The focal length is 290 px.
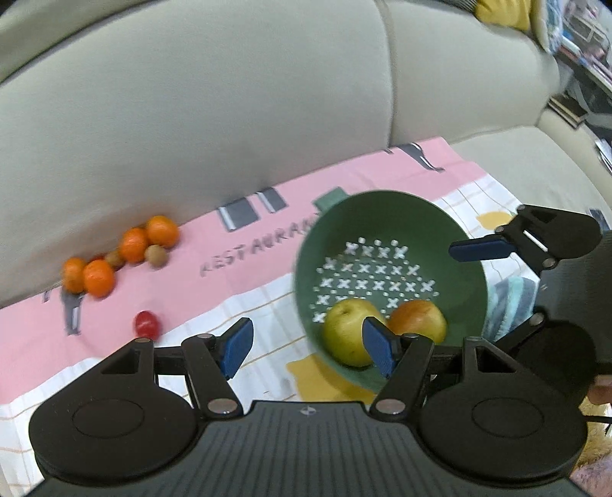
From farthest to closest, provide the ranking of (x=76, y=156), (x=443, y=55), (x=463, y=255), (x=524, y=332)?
(x=443, y=55) > (x=76, y=156) > (x=463, y=255) > (x=524, y=332)

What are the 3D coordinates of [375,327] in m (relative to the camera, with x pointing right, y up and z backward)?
(0.030, -0.033, -0.124)

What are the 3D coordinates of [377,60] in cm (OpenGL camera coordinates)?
(10.3, 28.8, -34.1)

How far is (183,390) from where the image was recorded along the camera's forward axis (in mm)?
242

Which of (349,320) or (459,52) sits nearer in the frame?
(349,320)

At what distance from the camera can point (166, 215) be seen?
0.338 metres

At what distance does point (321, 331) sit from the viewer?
271 mm

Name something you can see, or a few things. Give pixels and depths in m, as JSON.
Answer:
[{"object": "light blue cloth", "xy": [510, 302], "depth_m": 0.247}, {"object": "red-yellow apple", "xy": [419, 321], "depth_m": 0.251}, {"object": "yellow apple", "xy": [346, 332], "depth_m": 0.240}, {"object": "green colander", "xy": [382, 214], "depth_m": 0.300}, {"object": "small red fruit", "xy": [147, 324], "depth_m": 0.257}]

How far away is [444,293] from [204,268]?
10.83 inches

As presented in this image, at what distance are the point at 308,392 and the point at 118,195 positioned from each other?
0.313m

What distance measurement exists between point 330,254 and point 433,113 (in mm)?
354

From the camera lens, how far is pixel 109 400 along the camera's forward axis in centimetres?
5.2

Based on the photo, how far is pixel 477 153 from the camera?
489 millimetres

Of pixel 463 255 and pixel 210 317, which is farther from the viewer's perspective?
pixel 210 317

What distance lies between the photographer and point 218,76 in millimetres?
269

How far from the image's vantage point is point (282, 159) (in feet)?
1.226

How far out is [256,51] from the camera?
0.888 feet

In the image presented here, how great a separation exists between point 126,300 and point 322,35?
1.364ft
